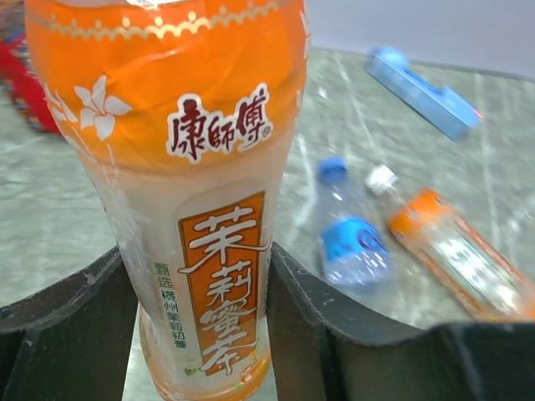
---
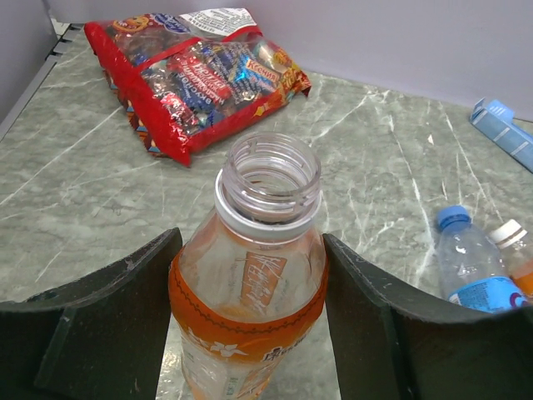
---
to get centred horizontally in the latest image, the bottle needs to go left.
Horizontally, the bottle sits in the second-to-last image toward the right.
